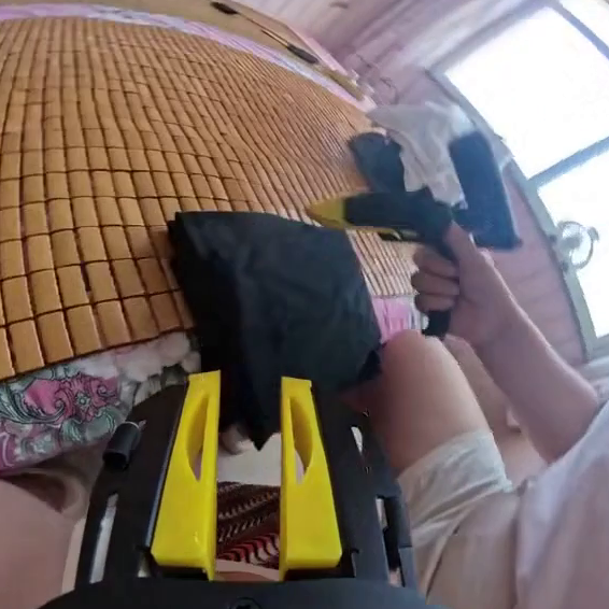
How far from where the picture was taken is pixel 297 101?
78.4 centimetres

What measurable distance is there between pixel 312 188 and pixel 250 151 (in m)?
0.136

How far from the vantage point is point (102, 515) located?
50 mm

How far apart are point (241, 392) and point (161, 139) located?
0.353 metres

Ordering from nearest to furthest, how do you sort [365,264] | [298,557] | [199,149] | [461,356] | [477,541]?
[298,557]
[477,541]
[199,149]
[365,264]
[461,356]

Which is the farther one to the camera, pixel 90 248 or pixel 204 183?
pixel 204 183

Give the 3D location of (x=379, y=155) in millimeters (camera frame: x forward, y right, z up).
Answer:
(780, 206, 404)

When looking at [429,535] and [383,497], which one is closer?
[383,497]

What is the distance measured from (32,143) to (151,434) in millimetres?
379

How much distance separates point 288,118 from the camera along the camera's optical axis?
2.209 feet

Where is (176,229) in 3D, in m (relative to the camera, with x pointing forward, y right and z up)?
(0.291, -0.126, 0.080)

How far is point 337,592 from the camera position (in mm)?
39

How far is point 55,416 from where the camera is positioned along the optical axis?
17.3 cm

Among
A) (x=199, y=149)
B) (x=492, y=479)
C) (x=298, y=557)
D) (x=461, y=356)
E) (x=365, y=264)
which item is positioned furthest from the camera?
(x=461, y=356)

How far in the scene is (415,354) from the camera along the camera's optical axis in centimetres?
49.6

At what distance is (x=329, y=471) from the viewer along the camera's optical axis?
7.4 centimetres

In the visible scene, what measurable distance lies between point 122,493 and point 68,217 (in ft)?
0.934

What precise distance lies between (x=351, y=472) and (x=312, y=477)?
0.011 meters

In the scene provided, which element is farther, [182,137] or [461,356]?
[461,356]

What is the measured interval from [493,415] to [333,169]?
5.268 feet

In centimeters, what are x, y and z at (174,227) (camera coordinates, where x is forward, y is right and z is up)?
(29.4, -12.9, 8.4)

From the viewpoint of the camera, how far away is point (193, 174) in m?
0.372

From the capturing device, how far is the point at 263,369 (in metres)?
0.287
